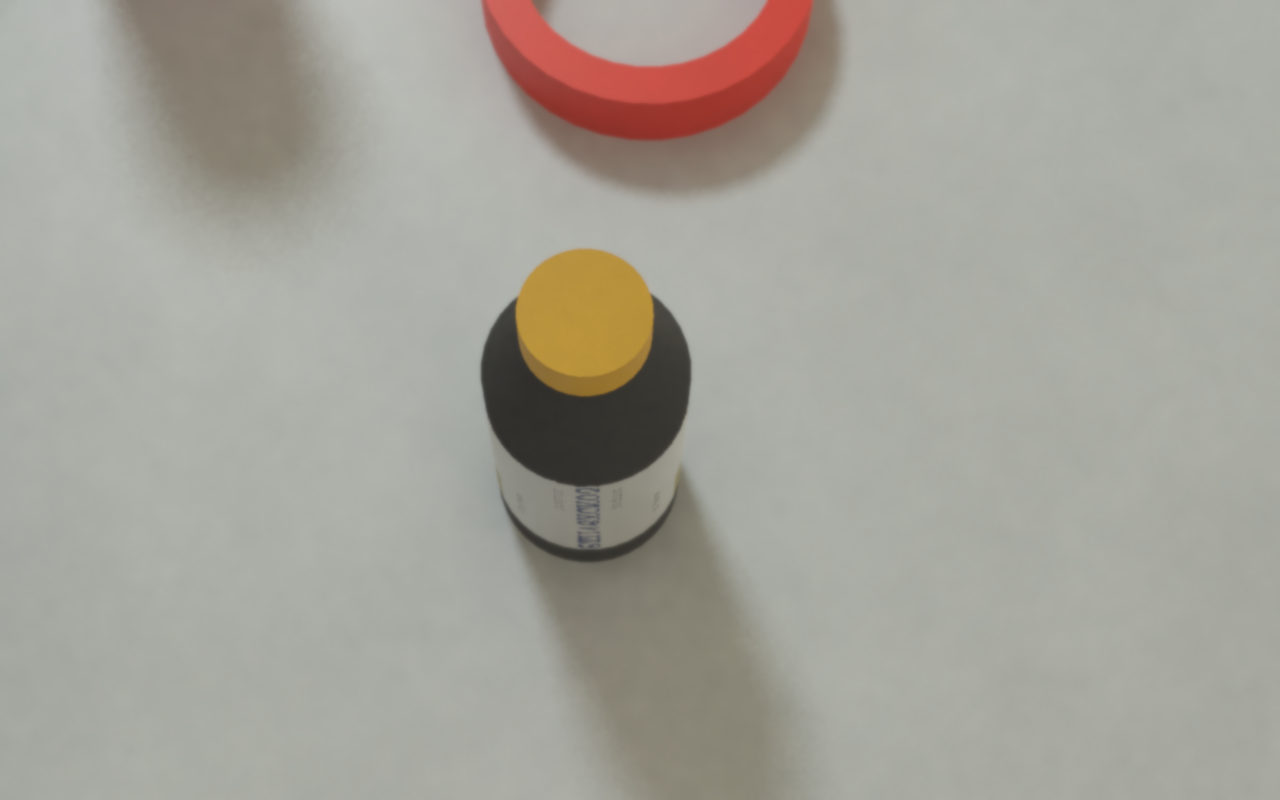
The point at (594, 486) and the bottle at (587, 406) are 1.3 inches apart.
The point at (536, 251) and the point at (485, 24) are 2.9 inches apart.
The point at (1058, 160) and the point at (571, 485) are 7.9 inches apart.
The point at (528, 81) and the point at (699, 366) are 3.8 inches apart.
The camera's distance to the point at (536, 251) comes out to 23.2 inches.
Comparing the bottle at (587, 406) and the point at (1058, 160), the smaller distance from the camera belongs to the bottle at (587, 406).
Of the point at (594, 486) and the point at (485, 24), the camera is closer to the point at (594, 486).
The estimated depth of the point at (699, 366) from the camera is 22.8 inches.
